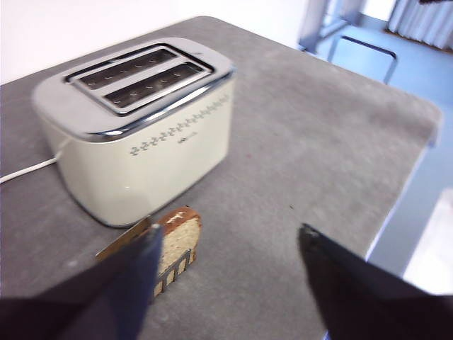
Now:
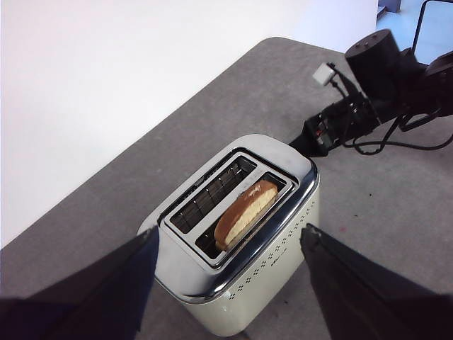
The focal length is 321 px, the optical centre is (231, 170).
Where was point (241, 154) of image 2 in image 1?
[163, 47]
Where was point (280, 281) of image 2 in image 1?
[185, 177]
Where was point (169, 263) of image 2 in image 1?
[70, 108]
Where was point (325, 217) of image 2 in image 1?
[234, 146]
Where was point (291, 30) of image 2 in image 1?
[223, 18]
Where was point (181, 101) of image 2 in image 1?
[106, 43]
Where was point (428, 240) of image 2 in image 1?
[319, 168]
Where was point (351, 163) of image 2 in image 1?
[263, 111]
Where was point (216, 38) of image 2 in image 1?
out of view
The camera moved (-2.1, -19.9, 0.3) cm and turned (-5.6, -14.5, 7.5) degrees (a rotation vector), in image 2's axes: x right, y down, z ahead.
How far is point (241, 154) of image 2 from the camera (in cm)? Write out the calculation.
Match in image 1: (163, 47)
Lens distortion: small
With the camera's turn undone = (163, 47) rotated by (5.6, 14.5, -7.5) degrees = (226, 18)
Shift in y = 18 − 154 = -136 px
Pixels from centre = 18 − 170 = -152 px
Depth = (focal length × move down − pixels from centre × move ahead) ÷ shift = (321 × (-19.9) − (-152) × 0.3) ÷ (-136) = (-6387.9 − (-45.6)) ÷ (-136) = -6342.3 ÷ (-136) = 46.6 cm
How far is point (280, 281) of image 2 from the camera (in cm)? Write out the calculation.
Match in image 1: (185, 177)
Lens distortion: small
With the camera's turn undone = (185, 177) rotated by (5.6, 14.5, -7.5) degrees = (266, 146)
Shift in y = 146 − 281 = -135 px
Pixels from centre = 146 − 170 = -24 px
Depth = (focal length × move down − pixels from centre × move ahead) ÷ shift = (321 × (-19.9) − (-24) × 0.3) ÷ (-135) = (-6387.9 − (-7.2)) ÷ (-135) = -6380.7 ÷ (-135) = 47.3 cm
